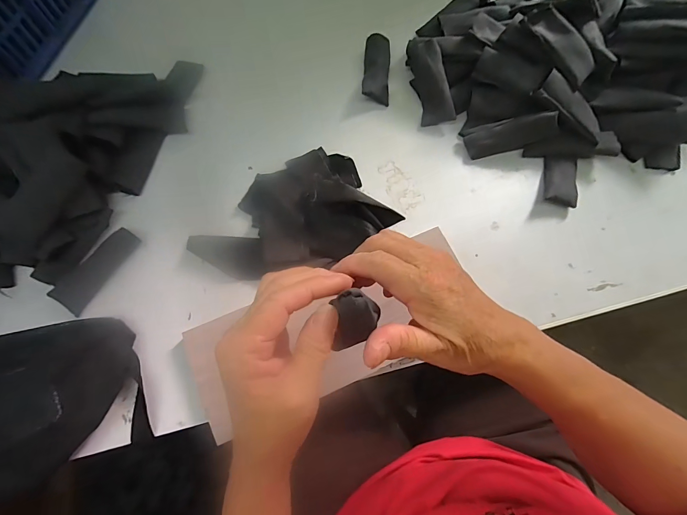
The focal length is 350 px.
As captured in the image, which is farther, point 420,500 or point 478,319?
point 420,500

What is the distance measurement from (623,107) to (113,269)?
0.657 m

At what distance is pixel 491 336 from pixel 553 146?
1.137 feet

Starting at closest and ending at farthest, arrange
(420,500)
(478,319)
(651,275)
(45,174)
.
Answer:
(478,319)
(420,500)
(45,174)
(651,275)

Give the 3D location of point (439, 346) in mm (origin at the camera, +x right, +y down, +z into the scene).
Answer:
(55, 51, 200)

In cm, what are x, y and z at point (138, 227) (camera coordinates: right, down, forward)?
(-25.0, -3.6, 42.2)

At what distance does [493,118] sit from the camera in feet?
1.505

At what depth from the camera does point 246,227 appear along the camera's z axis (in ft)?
1.385

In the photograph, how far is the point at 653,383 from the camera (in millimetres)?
1118

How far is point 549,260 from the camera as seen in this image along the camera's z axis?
1.369ft

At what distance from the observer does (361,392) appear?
45.8 cm

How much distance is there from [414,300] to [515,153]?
360 mm

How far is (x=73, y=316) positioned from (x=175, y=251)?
13.0 centimetres

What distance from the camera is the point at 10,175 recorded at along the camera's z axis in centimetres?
38.2

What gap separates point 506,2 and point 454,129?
225 mm

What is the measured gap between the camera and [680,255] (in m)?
0.444

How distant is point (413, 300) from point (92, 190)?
1.317ft

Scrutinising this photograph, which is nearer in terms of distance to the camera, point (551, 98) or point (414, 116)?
point (551, 98)

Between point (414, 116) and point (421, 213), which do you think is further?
point (414, 116)

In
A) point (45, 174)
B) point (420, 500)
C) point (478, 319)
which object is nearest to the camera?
point (478, 319)

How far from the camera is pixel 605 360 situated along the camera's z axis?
1157mm

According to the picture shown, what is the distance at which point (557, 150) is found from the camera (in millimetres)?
445

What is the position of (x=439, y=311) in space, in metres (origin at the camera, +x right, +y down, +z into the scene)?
(0.055, 0.031, 0.200)
